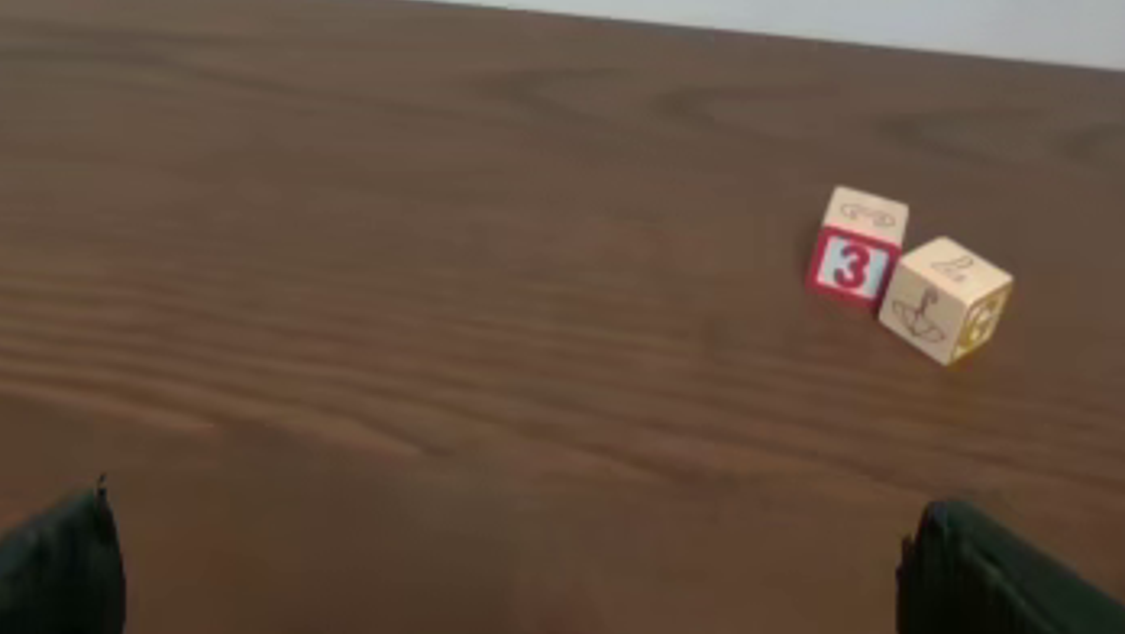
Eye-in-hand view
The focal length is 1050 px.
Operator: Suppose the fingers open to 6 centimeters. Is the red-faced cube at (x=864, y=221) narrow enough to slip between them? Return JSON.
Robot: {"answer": true}
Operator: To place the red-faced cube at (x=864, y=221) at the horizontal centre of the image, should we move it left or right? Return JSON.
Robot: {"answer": "left"}
